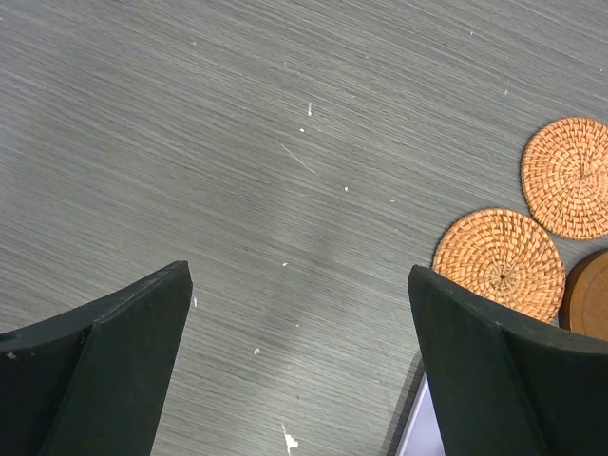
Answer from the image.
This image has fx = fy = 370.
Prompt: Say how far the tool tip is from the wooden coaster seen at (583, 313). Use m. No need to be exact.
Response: 0.26 meters

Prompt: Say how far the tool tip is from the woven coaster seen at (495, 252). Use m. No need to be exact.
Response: 0.20 meters

